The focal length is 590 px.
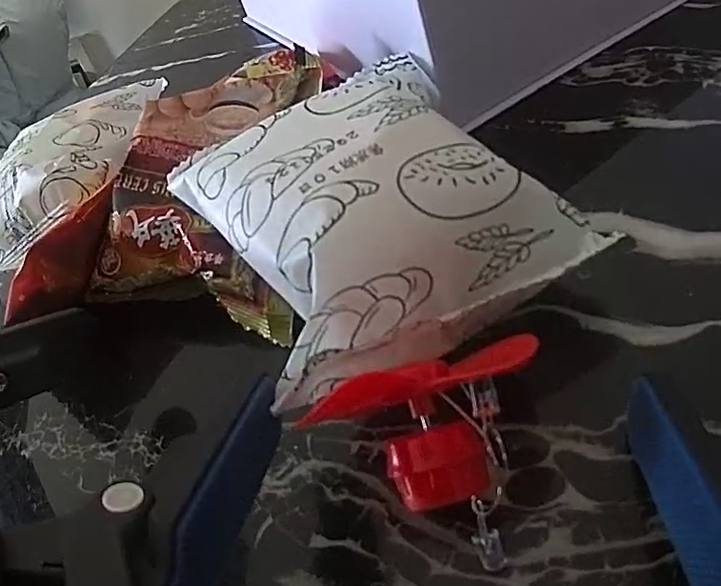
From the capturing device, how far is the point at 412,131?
13.1 cm

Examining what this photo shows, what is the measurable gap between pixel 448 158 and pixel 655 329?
0.216 ft

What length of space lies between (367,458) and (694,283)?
9.3 centimetres

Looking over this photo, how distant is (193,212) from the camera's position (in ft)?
0.56

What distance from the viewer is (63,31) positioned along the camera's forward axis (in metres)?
0.78

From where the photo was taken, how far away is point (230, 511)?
0.09m

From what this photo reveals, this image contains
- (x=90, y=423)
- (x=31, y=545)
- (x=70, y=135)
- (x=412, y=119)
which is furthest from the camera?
(x=70, y=135)

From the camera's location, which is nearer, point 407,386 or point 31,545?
point 31,545

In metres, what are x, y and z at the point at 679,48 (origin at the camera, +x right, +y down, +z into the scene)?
(0.129, -0.099, 0.198)

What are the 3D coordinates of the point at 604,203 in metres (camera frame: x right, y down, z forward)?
(0.072, -0.026, 0.160)

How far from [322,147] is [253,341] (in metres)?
0.06

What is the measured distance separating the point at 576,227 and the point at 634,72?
0.395 ft

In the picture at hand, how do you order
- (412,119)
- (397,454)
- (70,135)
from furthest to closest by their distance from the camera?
(70,135) → (412,119) → (397,454)

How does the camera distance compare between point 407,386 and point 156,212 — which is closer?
point 407,386

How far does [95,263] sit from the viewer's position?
185mm

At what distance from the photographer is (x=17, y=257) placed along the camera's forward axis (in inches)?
7.87

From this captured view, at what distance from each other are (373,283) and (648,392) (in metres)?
0.06

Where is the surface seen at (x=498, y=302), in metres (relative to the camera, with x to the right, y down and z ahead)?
(0.028, 0.002, 0.117)

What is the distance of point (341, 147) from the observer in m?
0.13

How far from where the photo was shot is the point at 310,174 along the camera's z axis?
0.13 m

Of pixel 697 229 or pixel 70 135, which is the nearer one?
pixel 697 229

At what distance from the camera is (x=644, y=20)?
8.43 inches

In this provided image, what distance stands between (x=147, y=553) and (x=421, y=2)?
16.0cm
